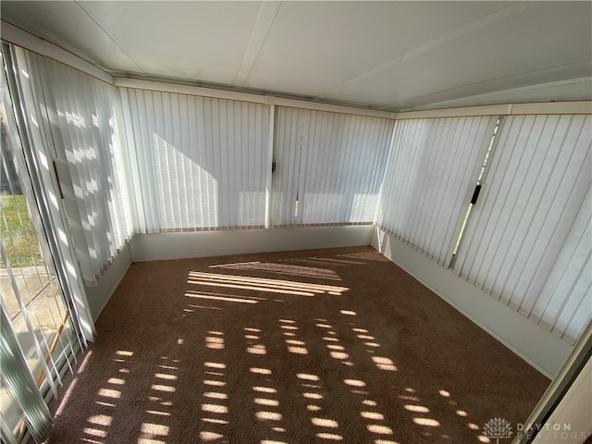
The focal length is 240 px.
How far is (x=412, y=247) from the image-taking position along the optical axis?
3.23 meters

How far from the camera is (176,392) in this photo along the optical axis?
1.56 meters

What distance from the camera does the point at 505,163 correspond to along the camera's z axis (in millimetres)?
2160

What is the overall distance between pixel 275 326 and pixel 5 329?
1.66 m

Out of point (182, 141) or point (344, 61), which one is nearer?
point (344, 61)

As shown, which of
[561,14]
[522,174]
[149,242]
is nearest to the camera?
[561,14]

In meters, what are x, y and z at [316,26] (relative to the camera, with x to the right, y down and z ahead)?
(0.10, -0.90, 1.08)

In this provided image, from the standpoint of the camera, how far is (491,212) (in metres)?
2.27

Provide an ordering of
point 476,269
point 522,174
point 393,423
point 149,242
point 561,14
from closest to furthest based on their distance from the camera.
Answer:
1. point 561,14
2. point 393,423
3. point 522,174
4. point 476,269
5. point 149,242

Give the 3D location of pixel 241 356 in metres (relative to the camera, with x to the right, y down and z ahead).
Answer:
(-0.42, 1.06, 1.85)

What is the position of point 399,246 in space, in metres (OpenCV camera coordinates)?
(1.53, 0.36, 3.50)

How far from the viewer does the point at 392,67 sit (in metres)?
1.56

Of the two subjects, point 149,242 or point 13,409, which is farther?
point 149,242

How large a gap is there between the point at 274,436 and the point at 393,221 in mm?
2957

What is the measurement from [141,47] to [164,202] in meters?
1.70

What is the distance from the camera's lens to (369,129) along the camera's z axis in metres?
3.39

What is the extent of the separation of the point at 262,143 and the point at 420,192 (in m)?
2.14

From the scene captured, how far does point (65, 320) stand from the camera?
1683 mm

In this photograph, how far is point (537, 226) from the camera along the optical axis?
1930 mm

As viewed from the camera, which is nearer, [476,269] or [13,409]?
[13,409]

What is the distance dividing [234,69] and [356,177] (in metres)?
2.23

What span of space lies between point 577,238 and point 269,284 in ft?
8.74

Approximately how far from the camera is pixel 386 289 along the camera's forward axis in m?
2.91
